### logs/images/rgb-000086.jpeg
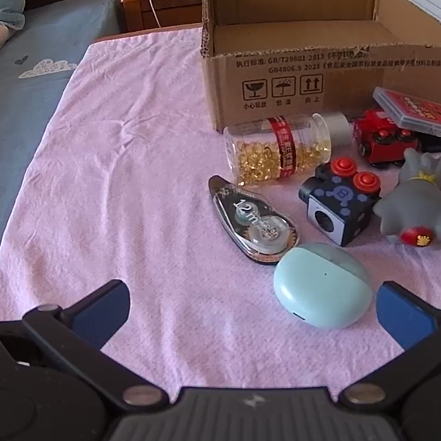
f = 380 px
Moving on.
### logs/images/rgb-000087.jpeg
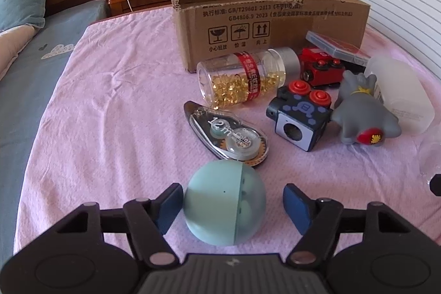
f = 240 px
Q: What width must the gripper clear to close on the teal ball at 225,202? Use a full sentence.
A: To grasp the teal ball at 225,202, the gripper must open about 47 mm.
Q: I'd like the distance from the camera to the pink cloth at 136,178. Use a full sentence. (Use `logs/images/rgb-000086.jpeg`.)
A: The estimated depth of the pink cloth at 136,178 from the camera is 304 mm.
